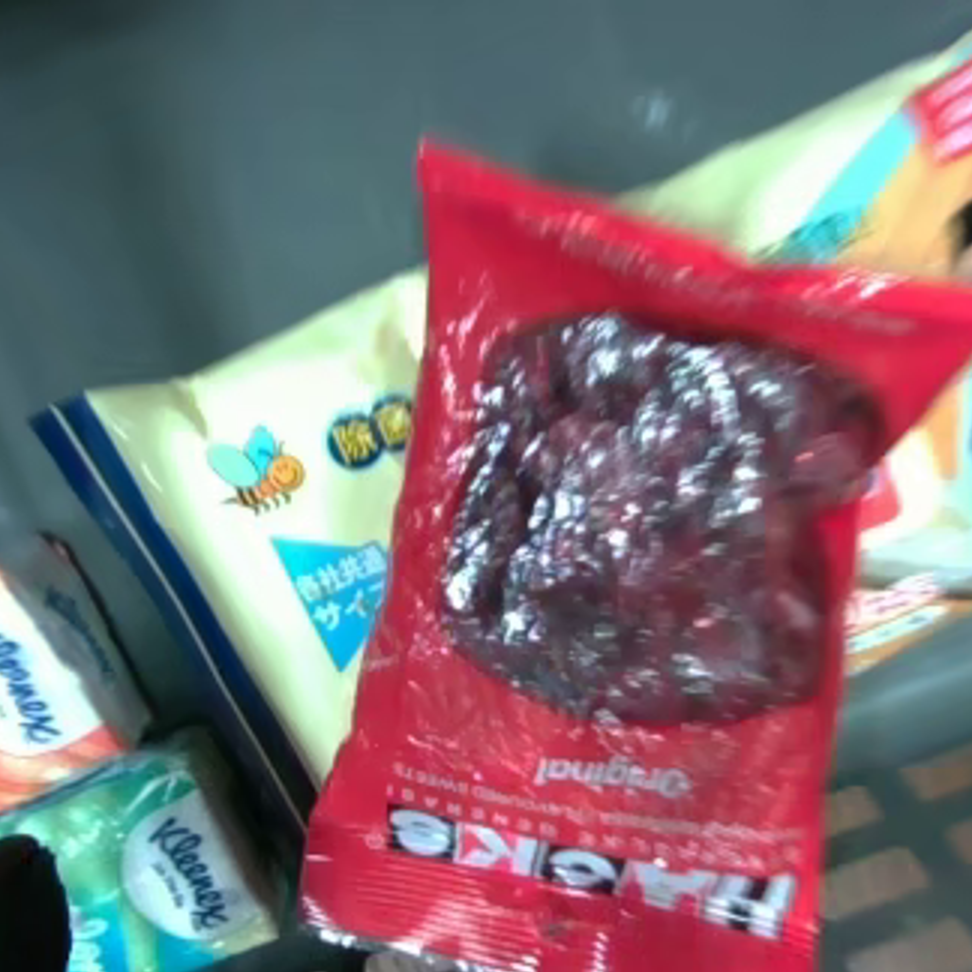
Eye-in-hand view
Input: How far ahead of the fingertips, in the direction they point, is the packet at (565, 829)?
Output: approximately 82mm
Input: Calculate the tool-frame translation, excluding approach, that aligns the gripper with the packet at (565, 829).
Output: 4mm to the right and 68mm down
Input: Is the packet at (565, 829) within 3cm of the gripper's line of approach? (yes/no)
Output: no
